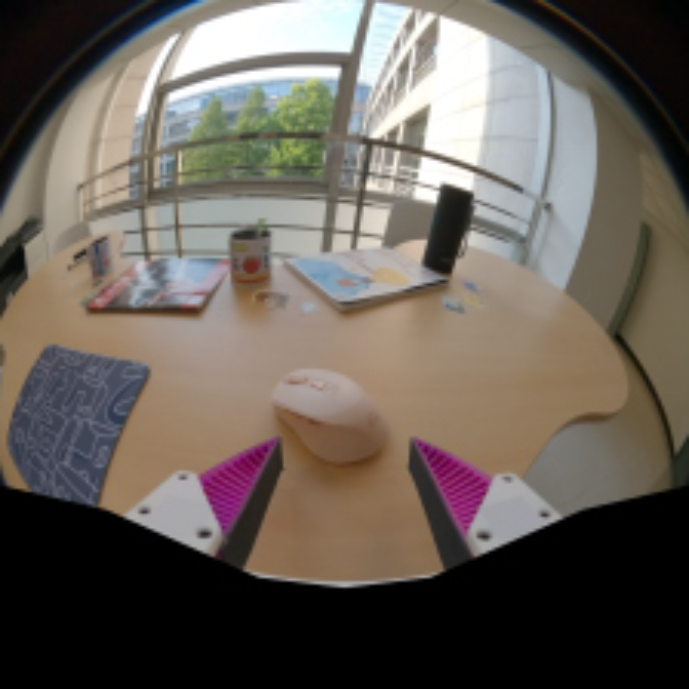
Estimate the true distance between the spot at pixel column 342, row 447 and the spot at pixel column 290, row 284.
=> 0.318 meters
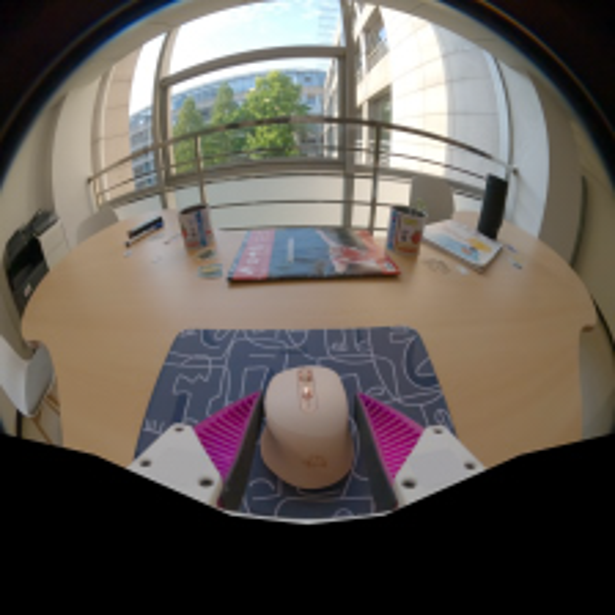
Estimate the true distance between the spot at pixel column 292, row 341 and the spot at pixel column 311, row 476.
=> 0.157 meters
